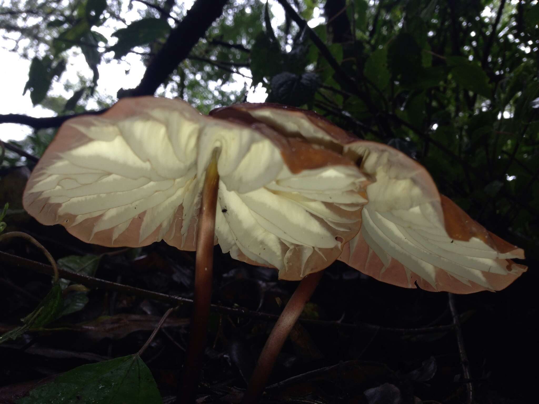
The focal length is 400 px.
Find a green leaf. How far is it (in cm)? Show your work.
Location: (139, 35)
Edge pixels: (110, 48), (166, 22)
Apparent size = √((166 − 110)² + (48 − 22)²) = 62 px
Real size ≈ 7.0 cm
Depth = focal length × real size ÷ apparent size = 400 × 7.0 ÷ 62 = 45.2 cm
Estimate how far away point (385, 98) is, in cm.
44.5
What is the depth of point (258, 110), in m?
0.219
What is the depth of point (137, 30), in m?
0.451
